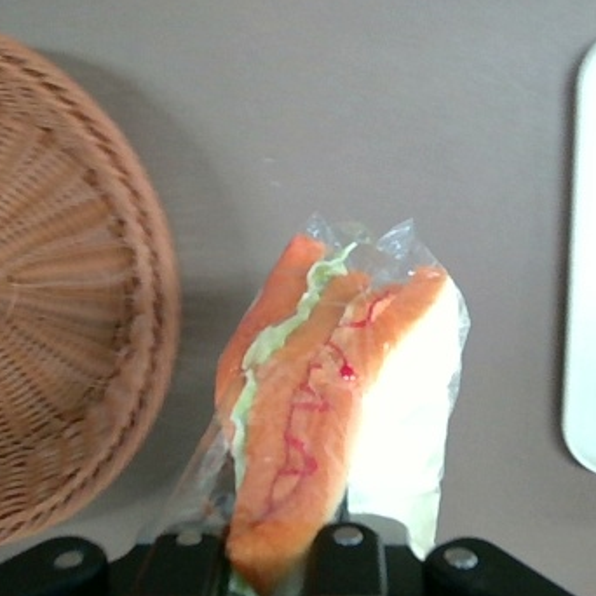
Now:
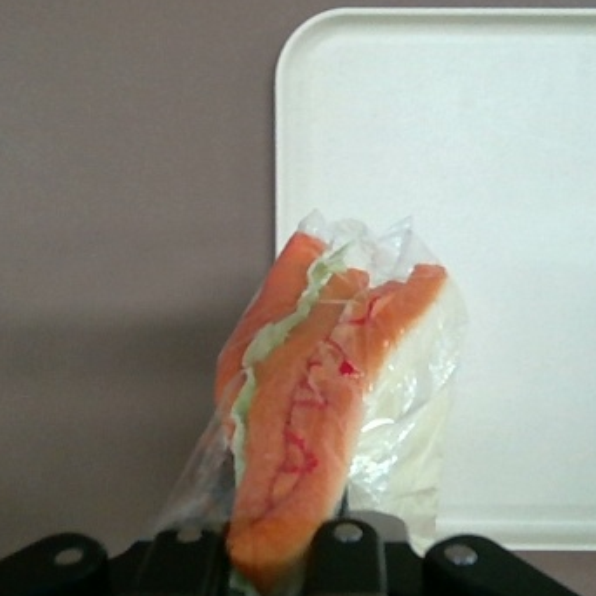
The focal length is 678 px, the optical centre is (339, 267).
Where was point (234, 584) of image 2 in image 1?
on the gripper
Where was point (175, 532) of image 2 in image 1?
on the gripper
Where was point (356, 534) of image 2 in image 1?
on the gripper
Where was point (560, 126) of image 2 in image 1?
out of view
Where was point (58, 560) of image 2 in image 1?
on the gripper
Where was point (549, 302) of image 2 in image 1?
out of view
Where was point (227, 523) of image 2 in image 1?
on the gripper
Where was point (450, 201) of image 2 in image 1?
out of view
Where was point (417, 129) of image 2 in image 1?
out of view
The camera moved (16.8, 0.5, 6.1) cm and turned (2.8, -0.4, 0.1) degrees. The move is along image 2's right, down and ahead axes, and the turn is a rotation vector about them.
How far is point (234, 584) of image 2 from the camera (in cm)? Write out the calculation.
Same point in image 1: it moves with the camera, so can't triangulate
Depth ≈ 11.9 cm
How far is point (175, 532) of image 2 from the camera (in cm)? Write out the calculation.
Same point in image 1: it moves with the camera, so can't triangulate
Depth ≈ 11.8 cm
